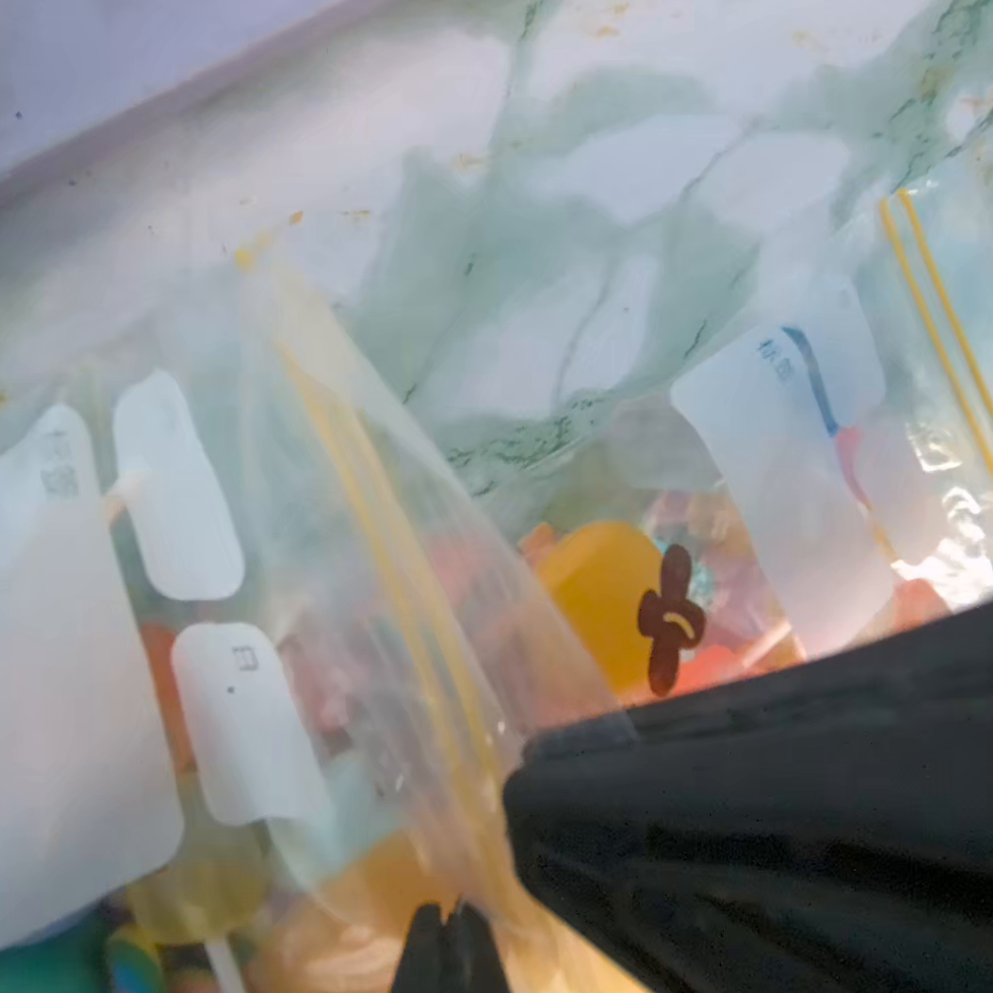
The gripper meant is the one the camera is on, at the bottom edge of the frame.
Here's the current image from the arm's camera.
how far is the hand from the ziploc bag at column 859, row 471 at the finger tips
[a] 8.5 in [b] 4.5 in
[b]
